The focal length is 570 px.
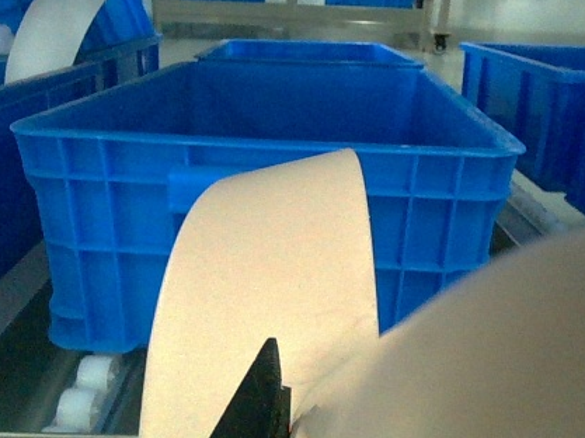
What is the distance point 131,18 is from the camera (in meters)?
0.938

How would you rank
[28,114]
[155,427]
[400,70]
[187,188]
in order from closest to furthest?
[155,427] → [187,188] → [28,114] → [400,70]

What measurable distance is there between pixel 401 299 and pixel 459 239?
0.179ft

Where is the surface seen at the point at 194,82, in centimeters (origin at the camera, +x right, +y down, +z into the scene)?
(-13.0, -18.2, 75.8)

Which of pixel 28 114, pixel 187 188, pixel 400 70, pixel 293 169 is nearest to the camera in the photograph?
pixel 293 169

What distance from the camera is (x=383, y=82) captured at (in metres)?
0.735

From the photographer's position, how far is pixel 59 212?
366 mm

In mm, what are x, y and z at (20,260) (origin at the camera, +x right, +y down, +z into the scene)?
(-230, 35, 482)

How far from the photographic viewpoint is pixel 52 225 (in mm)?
371

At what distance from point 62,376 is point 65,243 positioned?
3.81 inches

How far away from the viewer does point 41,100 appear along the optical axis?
545mm

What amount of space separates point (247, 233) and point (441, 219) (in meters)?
0.247

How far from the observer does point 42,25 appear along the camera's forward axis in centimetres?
65.4

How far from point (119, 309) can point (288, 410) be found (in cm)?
32.1

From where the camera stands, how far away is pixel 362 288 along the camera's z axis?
0.107m

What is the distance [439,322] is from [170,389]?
5.5 cm

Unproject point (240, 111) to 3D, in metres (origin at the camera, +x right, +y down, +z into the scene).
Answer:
(-0.070, -0.146, 0.772)

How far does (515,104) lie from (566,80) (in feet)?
0.589

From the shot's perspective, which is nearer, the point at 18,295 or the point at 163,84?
the point at 18,295

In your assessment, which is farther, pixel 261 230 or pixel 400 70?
pixel 400 70

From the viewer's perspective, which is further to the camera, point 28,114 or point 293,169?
point 28,114

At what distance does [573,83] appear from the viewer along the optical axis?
72.9 centimetres

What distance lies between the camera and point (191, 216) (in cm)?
12.6
